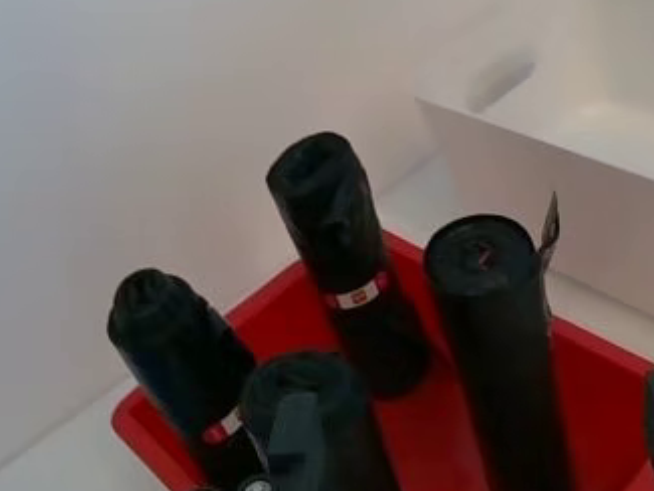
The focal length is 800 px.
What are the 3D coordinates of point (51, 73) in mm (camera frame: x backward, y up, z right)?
(-439, 92, -145)

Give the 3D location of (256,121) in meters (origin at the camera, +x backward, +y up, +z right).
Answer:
(-0.529, 0.082, -0.045)

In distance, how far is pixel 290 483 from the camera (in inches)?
6.69

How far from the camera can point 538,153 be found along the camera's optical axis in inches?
16.82

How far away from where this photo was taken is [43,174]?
459 mm

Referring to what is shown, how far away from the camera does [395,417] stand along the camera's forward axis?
1.488ft

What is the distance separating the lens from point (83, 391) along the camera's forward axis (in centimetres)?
53.3

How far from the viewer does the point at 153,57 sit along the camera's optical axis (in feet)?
1.540

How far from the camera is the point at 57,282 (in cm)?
49.1

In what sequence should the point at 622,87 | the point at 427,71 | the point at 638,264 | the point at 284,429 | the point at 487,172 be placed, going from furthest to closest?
the point at 622,87 → the point at 427,71 → the point at 487,172 → the point at 638,264 → the point at 284,429

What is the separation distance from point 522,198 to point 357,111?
16.1 centimetres

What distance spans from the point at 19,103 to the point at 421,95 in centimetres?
22.5

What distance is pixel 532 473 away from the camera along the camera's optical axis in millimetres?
346

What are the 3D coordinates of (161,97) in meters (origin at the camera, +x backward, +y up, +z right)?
(-0.483, 0.089, -0.097)

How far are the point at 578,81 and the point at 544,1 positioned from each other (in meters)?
0.077

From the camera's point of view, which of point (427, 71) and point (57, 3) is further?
point (427, 71)

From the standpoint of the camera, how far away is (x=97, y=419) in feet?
1.737

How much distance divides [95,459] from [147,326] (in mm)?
208

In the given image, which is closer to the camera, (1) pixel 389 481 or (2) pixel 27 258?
(1) pixel 389 481

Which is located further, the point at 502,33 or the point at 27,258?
the point at 502,33

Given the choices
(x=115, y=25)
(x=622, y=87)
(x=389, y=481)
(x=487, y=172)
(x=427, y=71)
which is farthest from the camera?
(x=622, y=87)

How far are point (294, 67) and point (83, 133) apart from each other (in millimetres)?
143

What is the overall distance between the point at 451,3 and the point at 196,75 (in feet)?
0.719
